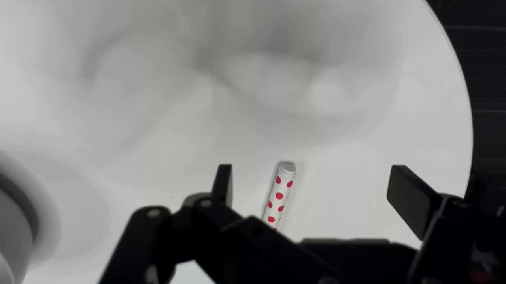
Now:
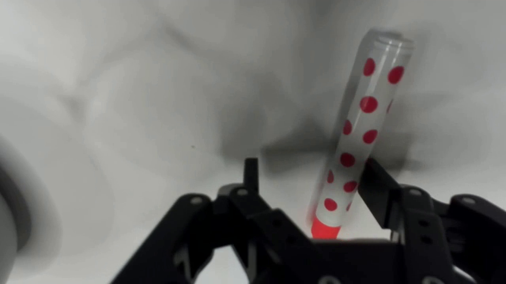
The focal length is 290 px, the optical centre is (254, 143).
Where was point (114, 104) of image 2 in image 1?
[127, 171]
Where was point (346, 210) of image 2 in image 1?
hidden
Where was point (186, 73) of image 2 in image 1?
[175, 162]
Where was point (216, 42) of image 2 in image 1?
[194, 151]
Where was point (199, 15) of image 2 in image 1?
[188, 139]
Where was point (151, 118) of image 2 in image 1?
[148, 180]
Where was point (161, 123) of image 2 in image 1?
[154, 183]
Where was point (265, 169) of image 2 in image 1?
hidden
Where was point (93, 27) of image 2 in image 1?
[126, 134]
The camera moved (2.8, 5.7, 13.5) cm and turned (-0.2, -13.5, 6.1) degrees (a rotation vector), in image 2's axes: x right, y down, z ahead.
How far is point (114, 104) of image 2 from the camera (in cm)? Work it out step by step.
Same point in image 1: (127, 171)
Lens distortion: small
With the camera's turn undone = (127, 171) rotated by (0.2, 13.5, -6.1) degrees = (205, 177)
Disparity in x = 205 - 114 = 91 px
Pixels from centre = 205 - 254 = -49 px
Depth = (focal length · move right - pixels from centre · move ahead) / disparity = (290 · 2.8 - (-49) · 13.5) / 91 = (812 - (-661.5)) / 91 = 1473.5 / 91 = 16.2 cm
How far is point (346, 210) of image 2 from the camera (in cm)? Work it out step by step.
Same point in image 1: hidden, so can't triangulate
Estimated depth ≈ 16.2 cm
